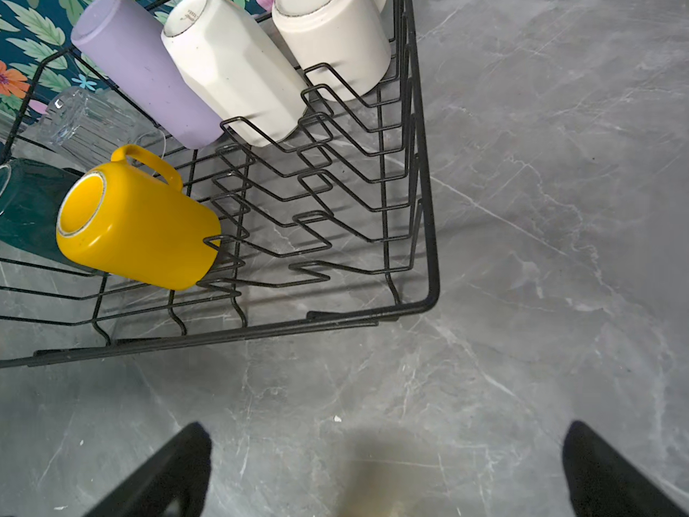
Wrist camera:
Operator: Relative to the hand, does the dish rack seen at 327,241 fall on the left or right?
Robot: Confirmed: left.
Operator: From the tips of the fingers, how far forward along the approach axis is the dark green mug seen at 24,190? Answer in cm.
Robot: The dark green mug seen at 24,190: 22.5 centimetres.
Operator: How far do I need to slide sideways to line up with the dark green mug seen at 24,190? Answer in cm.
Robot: Should be 30.0 centimetres to the left.
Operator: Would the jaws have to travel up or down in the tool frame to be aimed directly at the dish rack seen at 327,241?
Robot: In gripper coordinates, the vertical direction toward the dish rack seen at 327,241 is down.
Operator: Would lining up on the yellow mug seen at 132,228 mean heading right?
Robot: No.
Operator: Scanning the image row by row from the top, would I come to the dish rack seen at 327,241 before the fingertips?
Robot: Yes.
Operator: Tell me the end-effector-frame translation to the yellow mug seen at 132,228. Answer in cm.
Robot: It's 18.5 centimetres to the left, 3.0 centimetres down and 18.3 centimetres forward in the gripper's frame.
